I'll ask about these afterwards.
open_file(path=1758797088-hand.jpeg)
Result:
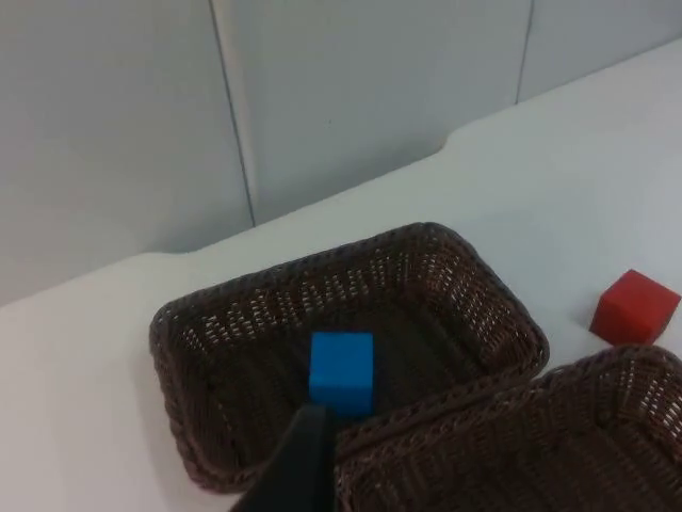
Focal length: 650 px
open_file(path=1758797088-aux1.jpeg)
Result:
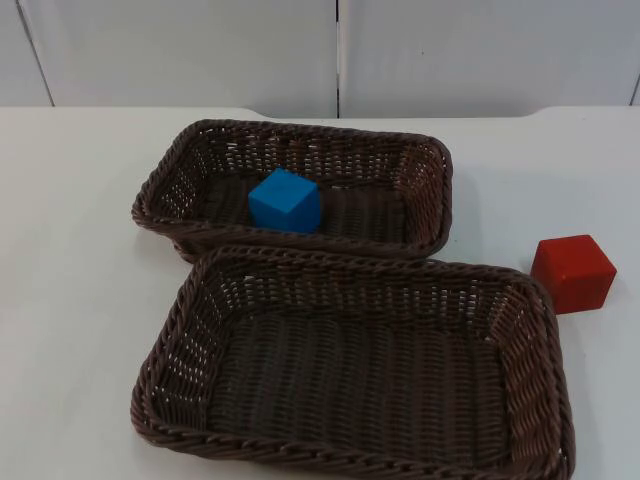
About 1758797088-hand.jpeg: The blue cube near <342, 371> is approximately 4.9 cm in width.
